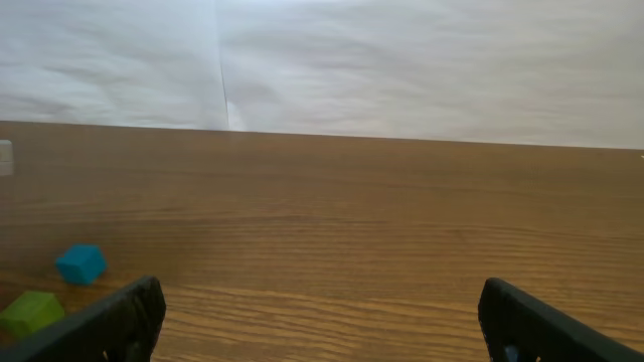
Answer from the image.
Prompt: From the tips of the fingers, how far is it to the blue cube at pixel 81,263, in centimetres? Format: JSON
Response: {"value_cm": 31.0}

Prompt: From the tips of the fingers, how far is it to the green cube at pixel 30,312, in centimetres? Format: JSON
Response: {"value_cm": 28.7}

